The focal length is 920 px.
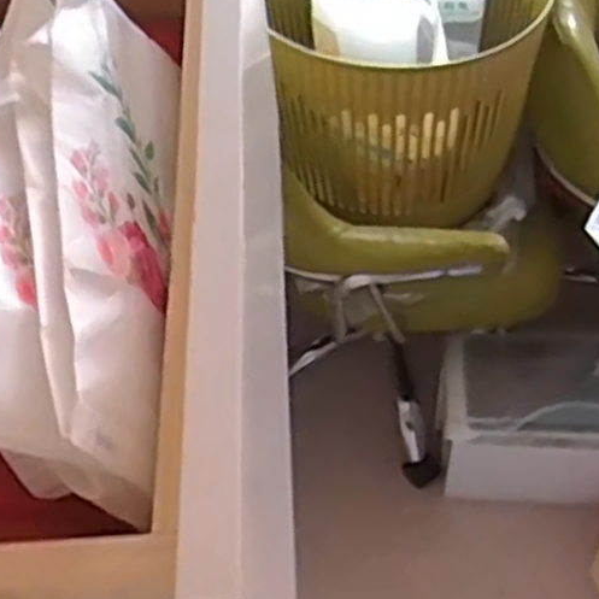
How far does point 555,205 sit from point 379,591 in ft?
2.002

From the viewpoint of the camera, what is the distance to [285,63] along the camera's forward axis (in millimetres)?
987

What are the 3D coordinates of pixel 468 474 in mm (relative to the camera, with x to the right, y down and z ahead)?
(255, 262, 1416)

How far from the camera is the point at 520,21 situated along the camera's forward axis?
1114 mm

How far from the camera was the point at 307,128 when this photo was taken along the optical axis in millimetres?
1065

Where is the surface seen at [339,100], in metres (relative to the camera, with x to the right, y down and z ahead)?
(0.044, -0.219, 0.997)

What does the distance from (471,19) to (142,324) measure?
88.9 centimetres

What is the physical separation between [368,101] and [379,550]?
715 millimetres

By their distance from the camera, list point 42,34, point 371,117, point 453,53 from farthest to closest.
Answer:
point 453,53 → point 371,117 → point 42,34

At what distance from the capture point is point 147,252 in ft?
1.035

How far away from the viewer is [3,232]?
299mm

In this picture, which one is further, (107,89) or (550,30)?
(550,30)

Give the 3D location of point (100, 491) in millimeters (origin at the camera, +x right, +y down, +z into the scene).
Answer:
(-59, 56, 280)

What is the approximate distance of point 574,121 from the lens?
3.627ft

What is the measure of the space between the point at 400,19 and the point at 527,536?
2.649ft

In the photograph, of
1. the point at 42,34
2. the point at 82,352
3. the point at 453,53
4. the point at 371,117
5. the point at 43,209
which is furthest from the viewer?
the point at 453,53

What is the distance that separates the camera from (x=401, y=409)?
1.469 m

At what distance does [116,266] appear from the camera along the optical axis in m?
0.296

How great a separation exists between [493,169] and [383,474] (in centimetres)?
52.4

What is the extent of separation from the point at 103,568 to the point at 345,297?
898mm

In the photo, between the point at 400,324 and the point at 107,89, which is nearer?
the point at 107,89

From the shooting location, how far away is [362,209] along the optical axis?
1.161 meters

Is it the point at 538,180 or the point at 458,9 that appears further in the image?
the point at 538,180
